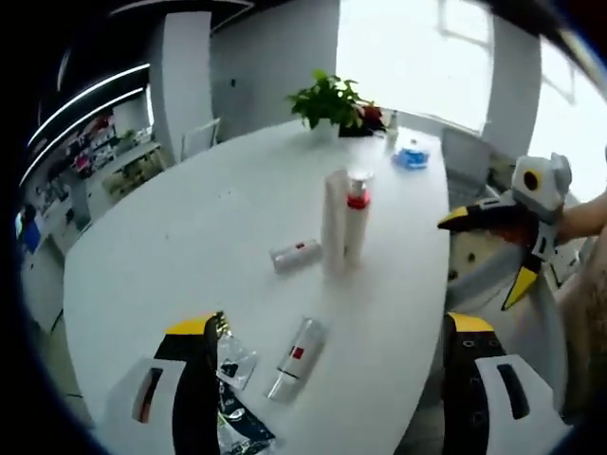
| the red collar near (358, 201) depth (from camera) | 10.8 in. |
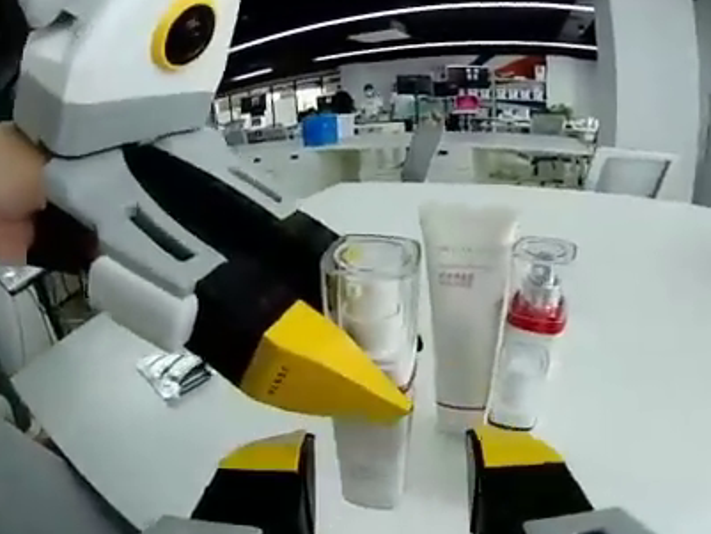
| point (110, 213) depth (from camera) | 3.4 in. |
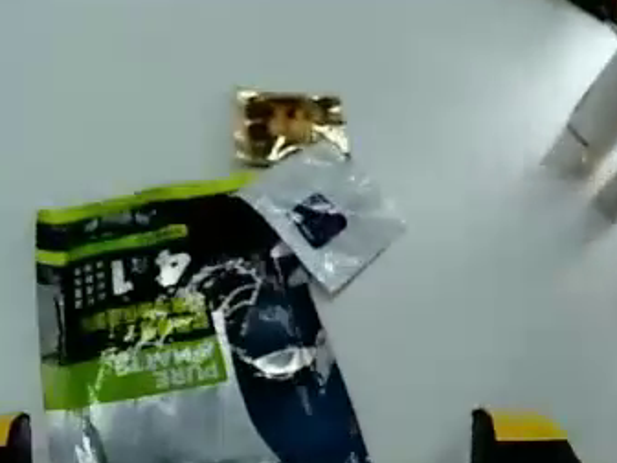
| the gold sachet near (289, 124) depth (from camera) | 8.4 in. |
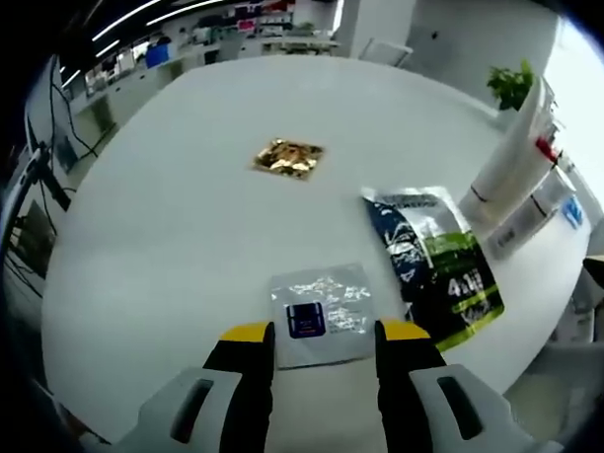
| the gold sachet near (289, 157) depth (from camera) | 8.7 in. |
